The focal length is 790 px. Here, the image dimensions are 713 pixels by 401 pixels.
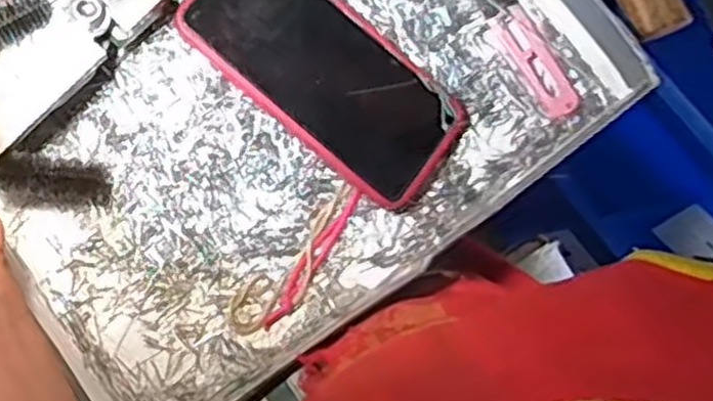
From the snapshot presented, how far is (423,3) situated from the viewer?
0.480 m

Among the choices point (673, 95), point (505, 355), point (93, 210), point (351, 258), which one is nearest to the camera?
point (505, 355)

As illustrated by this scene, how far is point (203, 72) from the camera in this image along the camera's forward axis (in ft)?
1.370

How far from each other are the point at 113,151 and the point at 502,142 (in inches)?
8.79

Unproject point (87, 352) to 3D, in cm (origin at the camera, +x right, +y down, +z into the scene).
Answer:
(-13.8, 8.0, 39.6)

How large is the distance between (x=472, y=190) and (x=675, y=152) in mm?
411

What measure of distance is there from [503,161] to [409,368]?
17.2cm

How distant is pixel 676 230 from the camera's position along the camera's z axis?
0.927 m

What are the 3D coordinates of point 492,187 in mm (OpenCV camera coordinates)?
(72, -8, 480)

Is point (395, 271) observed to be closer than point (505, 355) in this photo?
No

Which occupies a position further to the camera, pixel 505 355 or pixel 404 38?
pixel 404 38

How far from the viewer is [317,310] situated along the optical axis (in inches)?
17.23

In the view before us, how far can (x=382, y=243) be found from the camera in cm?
45.5

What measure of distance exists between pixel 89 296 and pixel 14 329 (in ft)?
0.320

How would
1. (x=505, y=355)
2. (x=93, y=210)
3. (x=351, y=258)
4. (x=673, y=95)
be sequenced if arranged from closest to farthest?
(x=505, y=355), (x=93, y=210), (x=351, y=258), (x=673, y=95)

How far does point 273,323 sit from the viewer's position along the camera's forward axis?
429mm

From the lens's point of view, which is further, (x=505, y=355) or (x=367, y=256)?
(x=367, y=256)

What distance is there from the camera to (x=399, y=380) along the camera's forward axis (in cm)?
35.0

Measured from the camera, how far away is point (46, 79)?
0.350 metres

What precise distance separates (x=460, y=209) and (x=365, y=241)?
5.8cm

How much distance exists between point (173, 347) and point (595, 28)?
0.301m

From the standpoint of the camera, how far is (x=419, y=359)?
353mm

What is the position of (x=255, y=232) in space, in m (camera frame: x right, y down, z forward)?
(-0.056, 0.018, 0.433)
